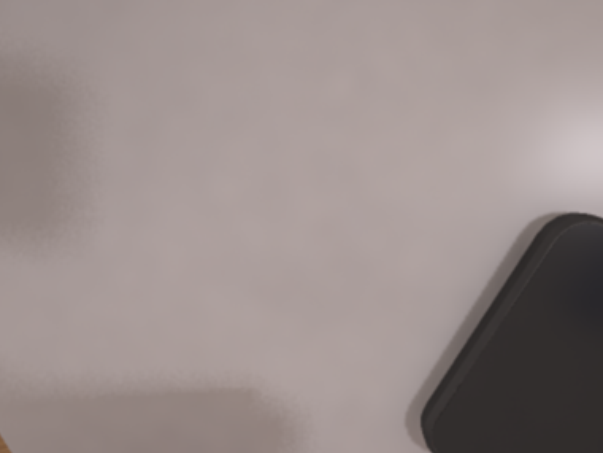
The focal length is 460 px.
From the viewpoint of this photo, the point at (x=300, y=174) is 0.119 m away.
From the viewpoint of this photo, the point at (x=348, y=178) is 0.118 m away.
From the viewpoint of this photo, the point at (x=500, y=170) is 0.116 m away.
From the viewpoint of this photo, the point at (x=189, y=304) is 0.126 m away.
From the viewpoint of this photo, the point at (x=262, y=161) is 0.119 m away.
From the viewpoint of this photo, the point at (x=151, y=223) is 0.124 m away.
